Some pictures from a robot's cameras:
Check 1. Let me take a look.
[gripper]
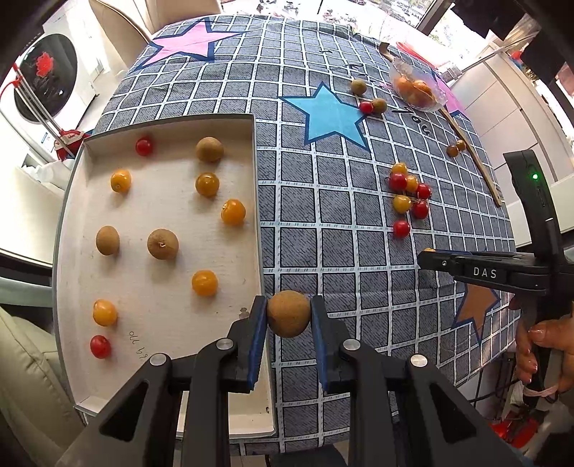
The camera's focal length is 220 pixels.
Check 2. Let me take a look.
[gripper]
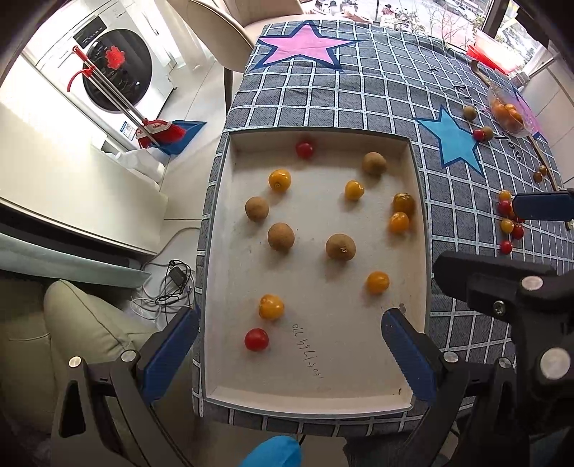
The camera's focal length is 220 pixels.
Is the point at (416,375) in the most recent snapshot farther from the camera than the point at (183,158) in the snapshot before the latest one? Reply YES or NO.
NO.
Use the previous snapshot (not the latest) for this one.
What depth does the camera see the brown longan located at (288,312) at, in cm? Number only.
10.8
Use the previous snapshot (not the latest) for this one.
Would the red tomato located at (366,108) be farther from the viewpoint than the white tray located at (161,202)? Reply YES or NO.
YES.
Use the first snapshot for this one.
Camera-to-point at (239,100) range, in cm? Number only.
23.3
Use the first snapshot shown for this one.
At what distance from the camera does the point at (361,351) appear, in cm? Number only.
7.2
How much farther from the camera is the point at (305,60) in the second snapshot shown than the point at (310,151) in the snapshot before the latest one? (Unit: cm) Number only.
5.3
